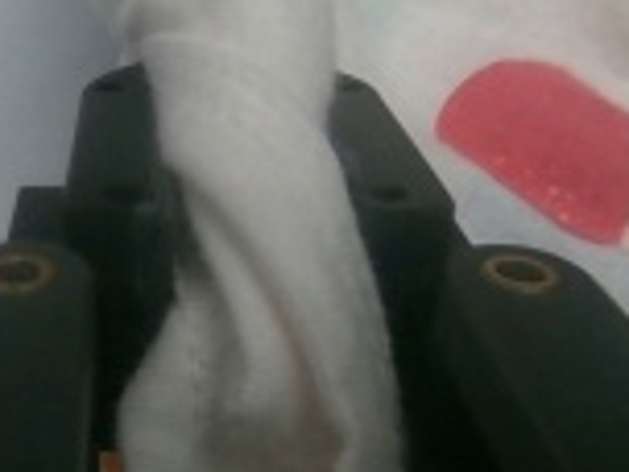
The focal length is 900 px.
Length of the straight line joining the point at (233, 333) and the point at (163, 26)? Give it in mm. Format: JSON
Answer:
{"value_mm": 39}
So how far away from us is the point at (163, 171) in this picture? Give it in mm. Format: JSON
Answer:
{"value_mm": 91}
Point to the cloth. Format: JSON
Answer:
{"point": [254, 291]}
